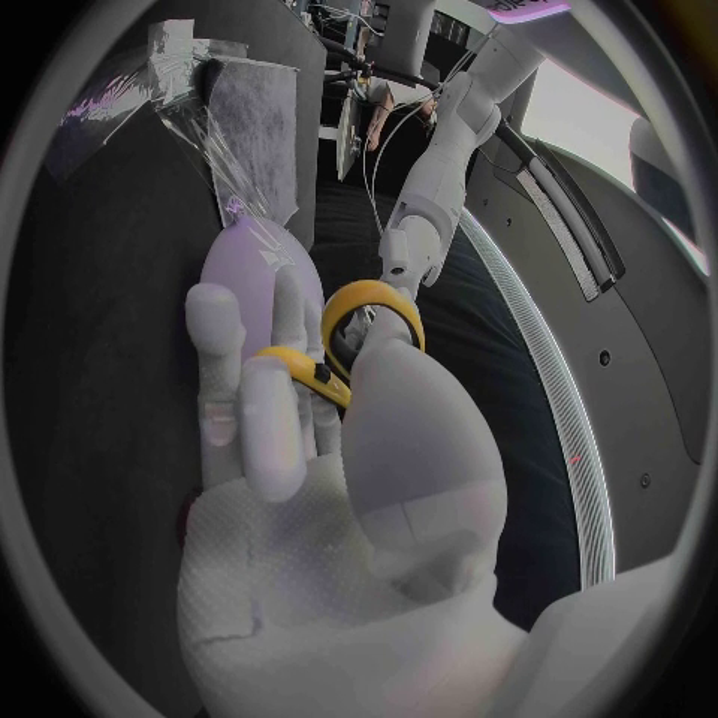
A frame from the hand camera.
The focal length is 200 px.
Depth estimate for the point at (494, 370), please.

approx. 3.7 feet

Please tell me whether the point at (181, 304) or the point at (419, 202) is farther from the camera.

the point at (419, 202)

how far is it the point at (509, 181) to the point at (419, 202)

approx. 8.1 feet

The point at (370, 222) vs the point at (461, 240), which is nearer the lens?

the point at (370, 222)

For this image, determine the depth of the point at (483, 247).

approx. 6.4 feet

How far away does the point at (509, 181) sit from the point where this was shot?

approx. 4.9 feet

